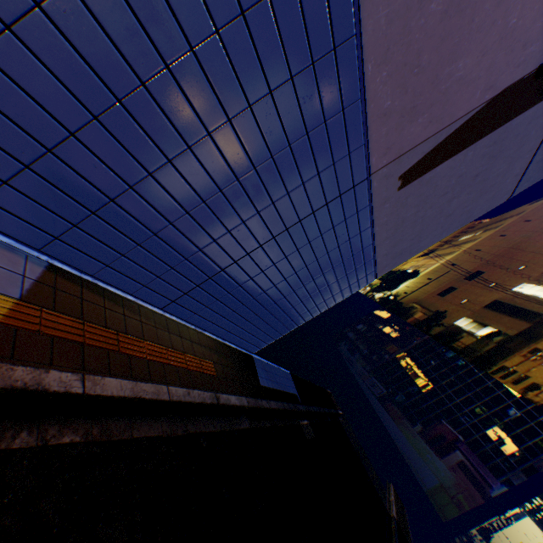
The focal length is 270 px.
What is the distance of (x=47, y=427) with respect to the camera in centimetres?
254

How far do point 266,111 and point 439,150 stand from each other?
147 inches

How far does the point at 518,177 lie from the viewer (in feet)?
23.8

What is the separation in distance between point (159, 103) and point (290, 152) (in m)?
1.73

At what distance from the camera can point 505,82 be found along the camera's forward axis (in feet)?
14.7

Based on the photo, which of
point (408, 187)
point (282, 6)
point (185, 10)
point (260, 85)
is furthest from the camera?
point (408, 187)

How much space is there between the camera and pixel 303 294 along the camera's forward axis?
23.2 ft

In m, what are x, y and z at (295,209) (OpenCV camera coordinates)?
(0.41, -1.06, 4.60)

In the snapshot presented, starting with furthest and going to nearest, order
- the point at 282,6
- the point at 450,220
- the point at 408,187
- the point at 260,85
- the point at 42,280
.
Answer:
the point at 450,220, the point at 408,187, the point at 42,280, the point at 260,85, the point at 282,6

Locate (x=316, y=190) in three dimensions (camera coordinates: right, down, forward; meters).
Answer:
(0.75, -1.34, 4.48)

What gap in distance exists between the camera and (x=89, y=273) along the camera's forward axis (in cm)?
384

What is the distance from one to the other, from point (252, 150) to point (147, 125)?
1.24 m

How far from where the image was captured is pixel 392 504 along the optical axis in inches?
673

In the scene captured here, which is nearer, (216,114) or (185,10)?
(185,10)

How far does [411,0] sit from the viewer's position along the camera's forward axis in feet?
9.75

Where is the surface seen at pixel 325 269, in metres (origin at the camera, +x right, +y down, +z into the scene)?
(1.30, -0.05, 6.55)

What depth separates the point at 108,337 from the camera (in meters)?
3.56

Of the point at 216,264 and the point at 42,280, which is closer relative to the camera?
the point at 42,280

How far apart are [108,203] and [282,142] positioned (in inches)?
90.4

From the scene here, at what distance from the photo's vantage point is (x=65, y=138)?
8.52 feet

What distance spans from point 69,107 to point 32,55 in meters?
0.38

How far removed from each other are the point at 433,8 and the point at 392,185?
257cm

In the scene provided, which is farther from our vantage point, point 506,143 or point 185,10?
point 506,143
